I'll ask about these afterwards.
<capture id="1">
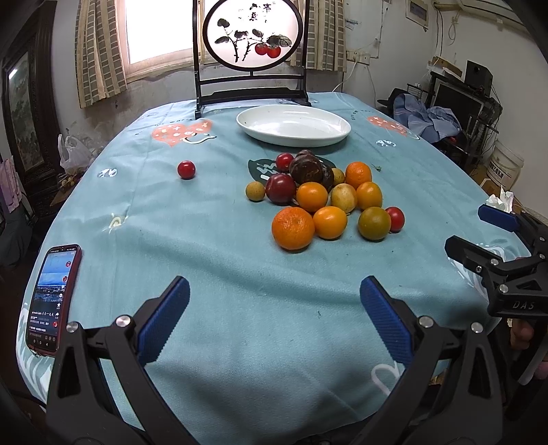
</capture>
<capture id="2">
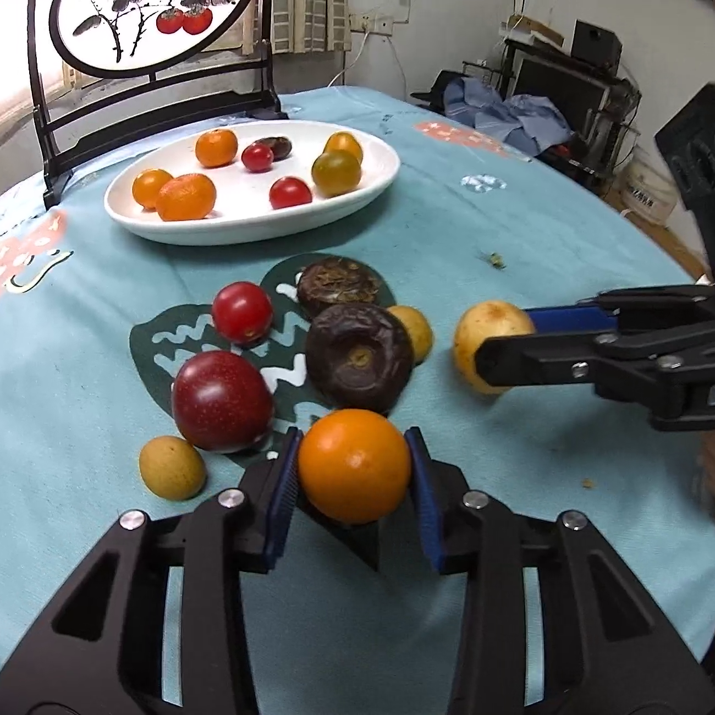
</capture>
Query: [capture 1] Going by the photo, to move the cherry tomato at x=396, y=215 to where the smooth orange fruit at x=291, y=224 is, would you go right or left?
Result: left
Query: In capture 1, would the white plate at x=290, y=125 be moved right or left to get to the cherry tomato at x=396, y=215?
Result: right
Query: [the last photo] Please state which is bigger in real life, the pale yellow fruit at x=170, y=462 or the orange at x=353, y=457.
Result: the orange
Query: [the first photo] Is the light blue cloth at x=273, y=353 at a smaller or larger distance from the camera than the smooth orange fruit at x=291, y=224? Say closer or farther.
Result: closer
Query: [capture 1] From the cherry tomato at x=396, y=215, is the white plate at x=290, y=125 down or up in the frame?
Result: up
